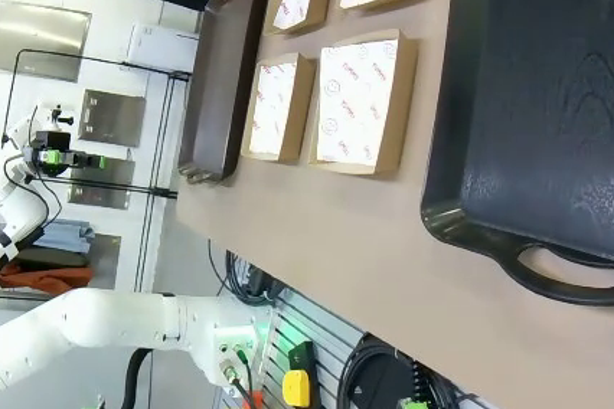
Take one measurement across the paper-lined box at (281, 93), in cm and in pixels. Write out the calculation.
Physical size ≈ 14.9 cm
Opposite edges: (268, 160), (289, 54)
Size in pixels = √((289 - 268)² + (160 - 54)²) = 108 px
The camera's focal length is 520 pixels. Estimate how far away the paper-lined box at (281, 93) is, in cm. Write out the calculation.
Distance = focal length × physical size / size in pixels = 520 × 14.9 / 108 = 71.7 cm
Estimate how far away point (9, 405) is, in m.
4.213
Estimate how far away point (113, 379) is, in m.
4.447
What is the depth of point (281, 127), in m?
0.679
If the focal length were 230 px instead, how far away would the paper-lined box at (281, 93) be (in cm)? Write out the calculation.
Distance = focal length × physical size / size in pixels = 230 × 14.9 / 108 = 31.7 cm
